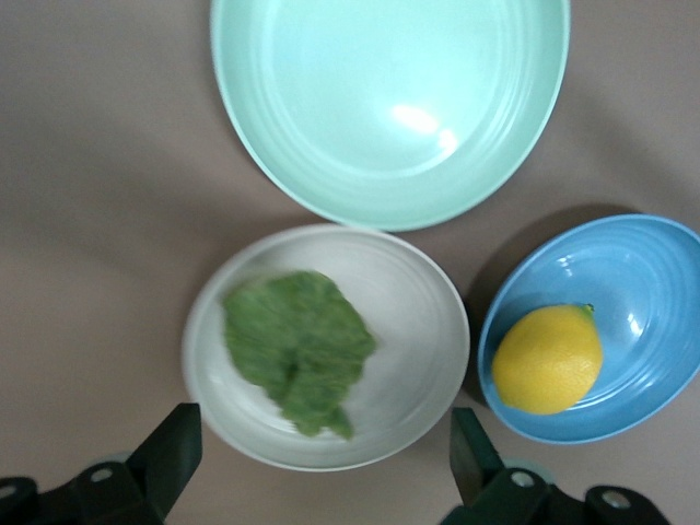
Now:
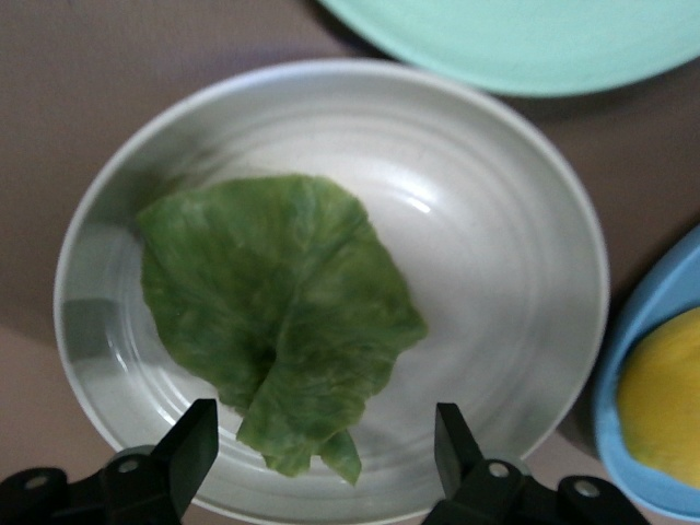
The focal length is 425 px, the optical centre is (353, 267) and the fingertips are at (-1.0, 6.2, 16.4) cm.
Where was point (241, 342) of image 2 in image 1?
[278, 361]
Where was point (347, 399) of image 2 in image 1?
[338, 387]
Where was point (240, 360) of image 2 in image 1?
[278, 371]
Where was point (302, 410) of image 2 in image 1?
[314, 396]
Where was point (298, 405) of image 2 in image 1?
[312, 393]
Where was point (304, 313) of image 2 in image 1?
[310, 342]
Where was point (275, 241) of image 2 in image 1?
[292, 306]
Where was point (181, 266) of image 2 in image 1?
[244, 324]
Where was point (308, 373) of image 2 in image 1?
[316, 374]
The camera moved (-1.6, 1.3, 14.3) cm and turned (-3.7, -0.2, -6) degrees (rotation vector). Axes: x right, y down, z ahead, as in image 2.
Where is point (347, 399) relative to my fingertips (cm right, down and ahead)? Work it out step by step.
In image 1: (338, 387)
Lens distortion: small
Corrected for the turn = (338, 387) rotated by (3.7, 0.2, 6) degrees = (329, 356)
Parallax in y = 356 − 399 = -43 px
Pixels from centre = 356 − 267 = 89 px
Depth = (focal length × move down − pixels from centre × move ahead) / parallax = (425 × 1.3 − 89 × 14.3) / (-43) = (552.5 − 1272.7) / (-43) = -720.2 / (-43) = 16.7 cm
Right of the camera = (x − centre x) × depth / focal length = (347 − 353) × 16.7 / 425 = -0.2 cm
Down from the camera = (y − centre y) × depth / focal length = (399 − 267) × 16.7 / 425 = 5.2 cm
Offset = (right, down, depth) − fingertips = (-0.2, 5.2, 16.7) − (-1.0, 6.2, 16.4) = (0.8, -1.0, 0.3) cm
Between the fingers? yes
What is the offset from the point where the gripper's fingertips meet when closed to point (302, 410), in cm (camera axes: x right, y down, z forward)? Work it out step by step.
In image 1: (314, 396)
Lens distortion: small
Corrected for the turn = (314, 396) rotated by (3.7, 0.2, 6) degrees = (305, 362)
Parallax in y = 362 − 410 = -48 px
Pixels from centre = 362 − 267 = 95 px
Depth = (focal length × move down − pixels from centre × move ahead) / parallax = (425 × 1.3 − 95 × 14.3) / (-48) = (552.5 − 1358.5) / (-48) = -806 / (-48) = 16.8 cm
Right of the camera = (x − centre x) × depth / focal length = (302 − 353) × 16.8 / 425 = -2.0 cm
Down from the camera = (y − centre y) × depth / focal length = (410 − 267) × 16.8 / 425 = 5.7 cm
Offset = (right, down, depth) − fingertips = (-2.0, 5.7, 16.8) − (-1.0, 6.2, 16.4) = (-1.0, -0.5, 0.4) cm
Between the fingers? yes
